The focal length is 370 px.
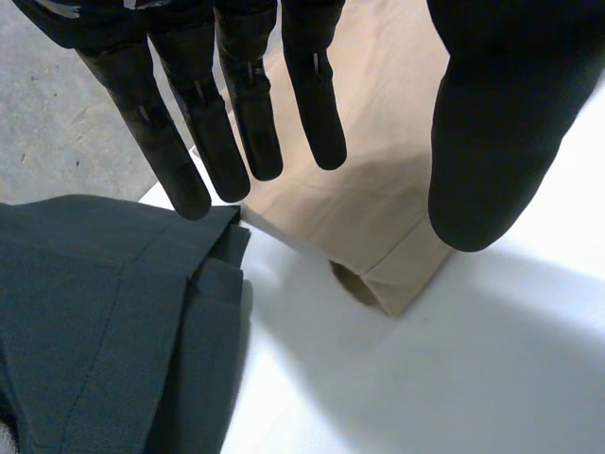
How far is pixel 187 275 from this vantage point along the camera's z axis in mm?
181

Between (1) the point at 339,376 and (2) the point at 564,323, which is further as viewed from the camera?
(1) the point at 339,376

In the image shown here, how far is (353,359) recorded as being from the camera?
0.135 meters

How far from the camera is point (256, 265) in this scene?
0.218 metres

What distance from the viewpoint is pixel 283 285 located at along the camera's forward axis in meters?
0.190

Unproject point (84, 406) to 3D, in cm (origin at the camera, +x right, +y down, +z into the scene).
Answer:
(-8.7, 7.0, 14.6)

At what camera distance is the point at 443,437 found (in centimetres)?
10.1

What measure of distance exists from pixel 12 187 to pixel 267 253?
0.494 meters

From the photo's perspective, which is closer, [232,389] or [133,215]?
[232,389]

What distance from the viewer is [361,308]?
14.9 centimetres

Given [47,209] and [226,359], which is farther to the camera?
[47,209]

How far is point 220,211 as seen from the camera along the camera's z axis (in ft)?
0.898

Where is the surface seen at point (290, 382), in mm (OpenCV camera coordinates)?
(-5, 60, 145)

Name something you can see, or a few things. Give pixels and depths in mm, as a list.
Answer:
- dark green garment (113, 313): 164 mm

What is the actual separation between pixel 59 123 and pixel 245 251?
1.515ft

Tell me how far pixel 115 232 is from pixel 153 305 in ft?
0.212

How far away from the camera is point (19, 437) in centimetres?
16.8

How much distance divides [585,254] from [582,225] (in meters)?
0.012
